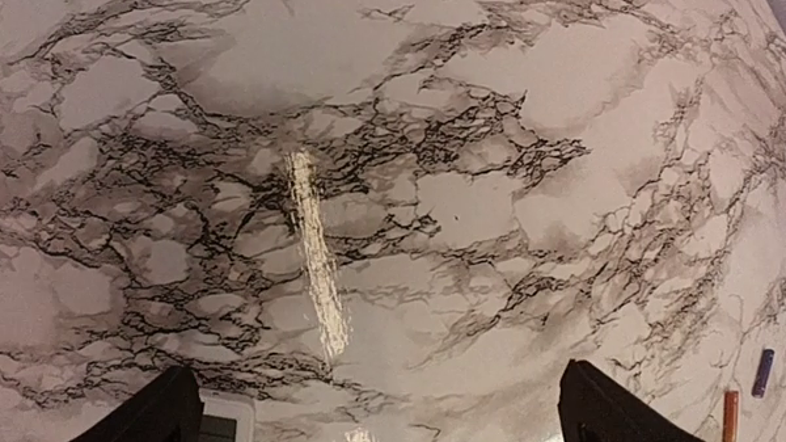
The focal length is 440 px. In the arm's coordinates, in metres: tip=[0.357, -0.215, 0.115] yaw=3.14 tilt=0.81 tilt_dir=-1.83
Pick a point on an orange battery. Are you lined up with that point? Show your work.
Orange battery: at (731, 398)
Spot straight below the gripper: (323, 361)
Offset right in the picture: about 0.302 m
Offset up in the picture: about -0.074 m
Picture right, in the arm's axes = (cos(yaw), sin(yaw)) = (cos(3.14), sin(3.14)) = (-1.000, 0.002)
Picture up, in the arm's axes = (-sin(yaw), cos(yaw)) = (-0.002, -1.000)
Move = offset right * picture right + offset up * picture up = 0.302 * (-1.000, 0.002) + (-0.074) * (-0.002, -1.000) = (-0.302, 0.075) m
Target = tip + move = (0.357, -0.215) + (-0.302, 0.075) = (0.055, -0.140) m
Distance to move = sqrt((-0.302)^2 + 0.075^2) = 0.311 m
Lined up (within 0.02 m)? 0.311 >= 0.02, so no
